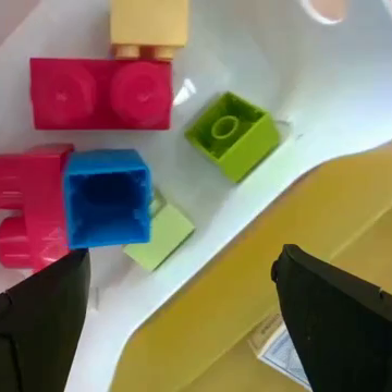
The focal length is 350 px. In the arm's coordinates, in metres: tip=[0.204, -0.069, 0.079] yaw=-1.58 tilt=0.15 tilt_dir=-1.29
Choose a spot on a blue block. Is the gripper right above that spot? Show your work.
Blue block: pixel (109, 198)
Where the gripper would land: (151, 197)
Offset right in the image: about -0.021 m
Offset up in the image: about 0.005 m
Image right, in the arm's axes = (cos(yaw), sin(yaw)) = (cos(-1.58), sin(-1.58)) = (-0.009, -1.000)
Image up, in the arm's axes = (-sin(yaw), cos(yaw)) = (1.000, -0.009)
Move = offset right * image right + offset up * image up = -0.021 * (-0.009, -1.000) + 0.005 * (1.000, -0.009) = (0.005, 0.021) m
New position = tip + move = (0.204, -0.069) + (0.005, 0.021) = (0.209, -0.048) m
Distance to move = sqrt(0.005^2 + 0.021^2) = 0.022 m
Lined up (within 0.02 m)? 0.022 >= 0.02, so no
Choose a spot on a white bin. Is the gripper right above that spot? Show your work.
White bin: pixel (366, 75)
Where the gripper would land: (151, 197)
Offset right in the image: about 0.079 m
Offset up in the image: about 0.056 m
Image right, in the arm's axes = (cos(yaw), sin(yaw)) = (cos(-1.58), sin(-1.58)) = (-0.009, -1.000)
Image up, in the arm's axes = (-sin(yaw), cos(yaw)) = (1.000, -0.009)
Move = offset right * image right + offset up * image up = 0.079 * (-0.009, -1.000) + 0.056 * (1.000, -0.009) = (0.055, -0.080) m
New position = tip + move = (0.204, -0.069) + (0.055, -0.080) = (0.259, -0.149) m
Distance to move = sqrt(0.055^2 + (-0.080)^2) = 0.097 m
Lined up (within 0.02 m)? 0.097 >= 0.02, so no
